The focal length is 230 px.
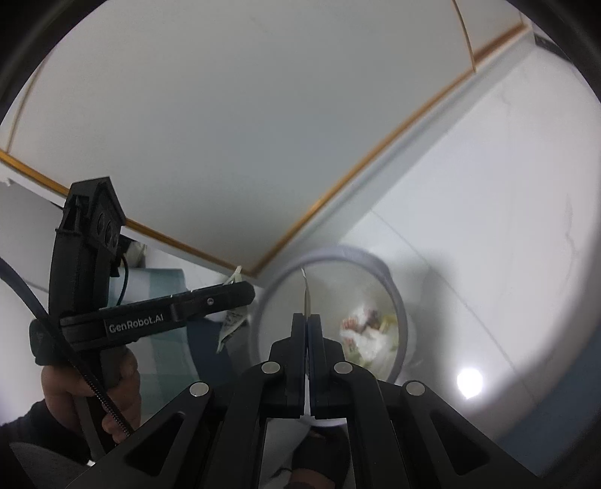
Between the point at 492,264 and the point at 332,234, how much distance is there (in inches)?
13.33

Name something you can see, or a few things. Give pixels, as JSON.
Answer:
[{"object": "bin", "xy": [398, 301]}, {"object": "sachet", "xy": [231, 324]}]

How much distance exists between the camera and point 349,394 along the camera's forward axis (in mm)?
68

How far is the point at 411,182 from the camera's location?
466 millimetres

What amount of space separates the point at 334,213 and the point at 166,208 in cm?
30.5

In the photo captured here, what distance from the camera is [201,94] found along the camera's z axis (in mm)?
198

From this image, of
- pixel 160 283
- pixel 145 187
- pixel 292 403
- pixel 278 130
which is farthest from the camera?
pixel 160 283

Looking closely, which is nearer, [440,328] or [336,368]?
[336,368]

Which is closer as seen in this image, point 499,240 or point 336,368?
point 336,368

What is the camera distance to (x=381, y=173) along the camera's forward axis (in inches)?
16.94

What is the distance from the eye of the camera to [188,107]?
7.91 inches

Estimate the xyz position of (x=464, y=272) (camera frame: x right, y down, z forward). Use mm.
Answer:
(293, 21, 359)

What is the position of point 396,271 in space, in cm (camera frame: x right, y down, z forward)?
(18.0, 2.1, 44.0)

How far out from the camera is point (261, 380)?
71 mm

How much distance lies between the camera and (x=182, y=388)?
0.962 feet

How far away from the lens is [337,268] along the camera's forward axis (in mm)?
262

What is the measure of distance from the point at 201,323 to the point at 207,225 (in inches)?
8.87

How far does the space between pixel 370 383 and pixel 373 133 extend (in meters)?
0.40
